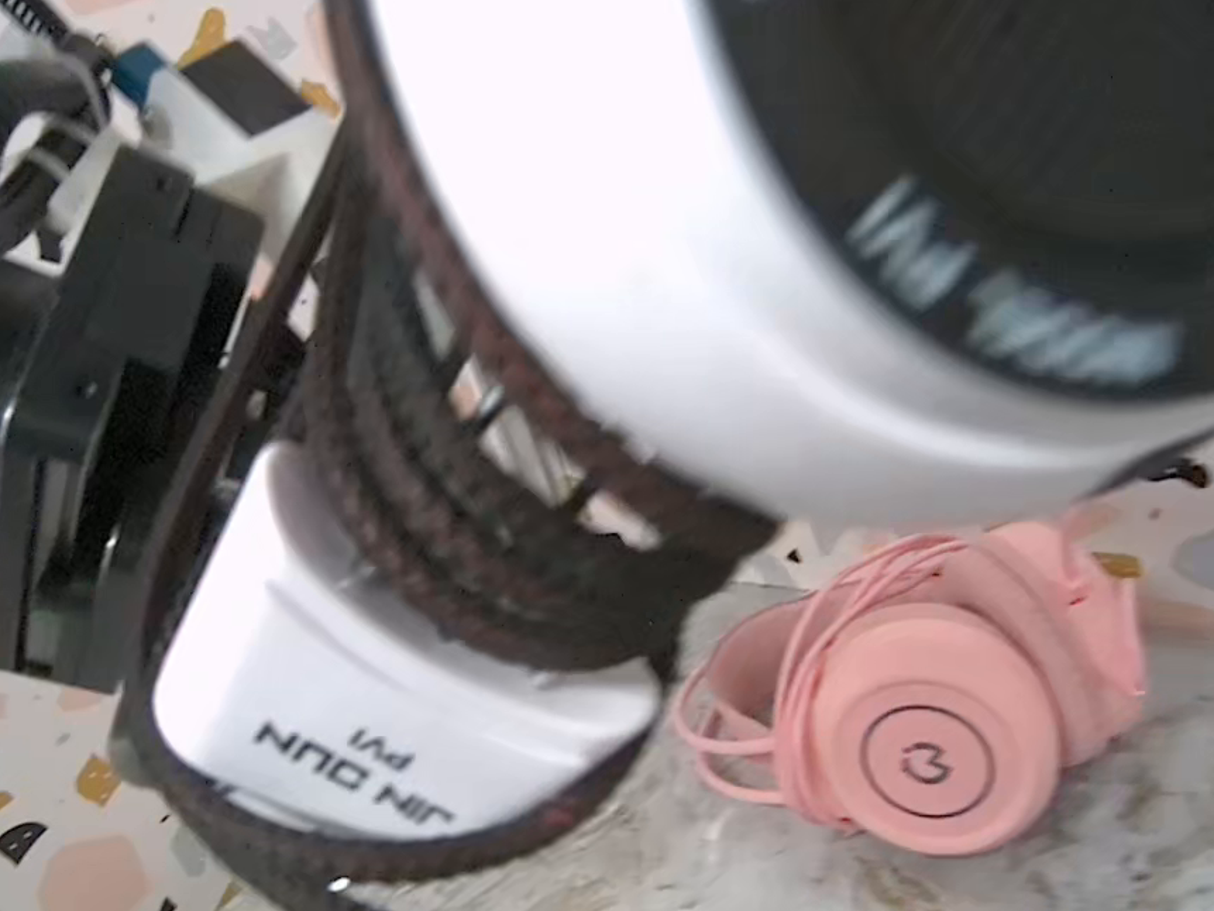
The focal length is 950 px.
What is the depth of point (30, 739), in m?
0.566
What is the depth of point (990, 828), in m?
0.386
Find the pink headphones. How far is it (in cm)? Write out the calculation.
Position in the image: (914, 694)
Edges: (855, 566), (1002, 842)
Apparent size = sqrt((1002 - 855)**2 + (842 - 566)**2) = 313 px
Physical size ~ 13.0 cm
Depth = focal length * physical size / apparent size = 950 * 13.0 / 313 = 39.5 cm
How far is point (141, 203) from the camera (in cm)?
16.8
